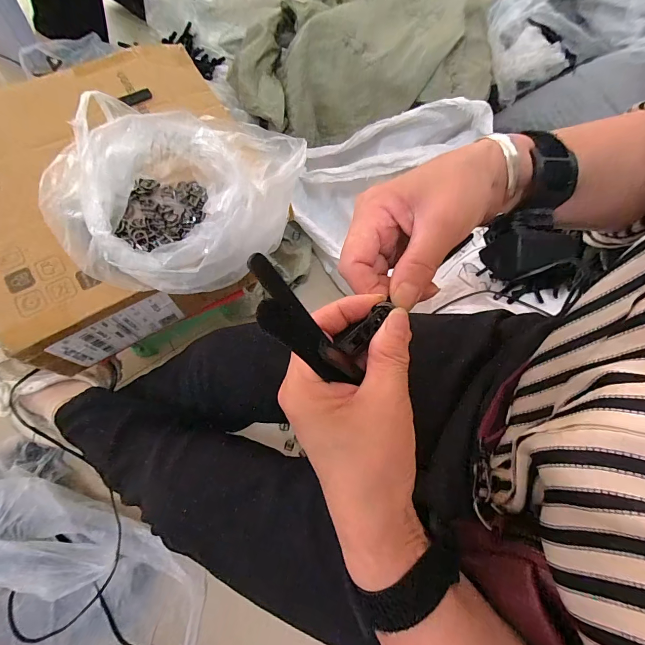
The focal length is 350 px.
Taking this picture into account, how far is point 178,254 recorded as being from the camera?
15.18 inches

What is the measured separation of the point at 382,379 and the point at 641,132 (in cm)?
25.0

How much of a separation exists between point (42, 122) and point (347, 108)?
53.9 centimetres

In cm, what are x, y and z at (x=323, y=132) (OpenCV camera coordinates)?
(0.3, -41.3, 76.9)

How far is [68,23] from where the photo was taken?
2.995 ft

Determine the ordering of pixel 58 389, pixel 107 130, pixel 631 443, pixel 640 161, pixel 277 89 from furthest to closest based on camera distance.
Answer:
pixel 277 89
pixel 58 389
pixel 107 130
pixel 640 161
pixel 631 443

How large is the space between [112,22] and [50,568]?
134.8cm

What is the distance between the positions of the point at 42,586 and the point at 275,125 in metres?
0.856

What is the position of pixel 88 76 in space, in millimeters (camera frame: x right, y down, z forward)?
(-336, -353, 508)

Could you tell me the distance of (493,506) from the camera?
0.730 ft

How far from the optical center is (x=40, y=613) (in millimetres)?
517

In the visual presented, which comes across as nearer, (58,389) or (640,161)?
(640,161)

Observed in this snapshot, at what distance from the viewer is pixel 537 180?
0.241 m

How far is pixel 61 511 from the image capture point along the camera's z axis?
54.7 centimetres

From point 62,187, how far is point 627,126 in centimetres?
54.2

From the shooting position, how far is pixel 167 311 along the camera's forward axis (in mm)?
499

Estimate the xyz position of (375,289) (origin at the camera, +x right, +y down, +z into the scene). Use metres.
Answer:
(0.032, -0.020, 0.215)

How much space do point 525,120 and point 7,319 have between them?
3.533ft

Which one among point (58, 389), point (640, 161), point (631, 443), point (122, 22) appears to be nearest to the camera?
point (631, 443)

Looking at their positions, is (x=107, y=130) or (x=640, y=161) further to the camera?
(x=107, y=130)

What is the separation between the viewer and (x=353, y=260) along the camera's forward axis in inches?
8.36

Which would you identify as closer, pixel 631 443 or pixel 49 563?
pixel 631 443

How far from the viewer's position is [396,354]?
0.190 metres
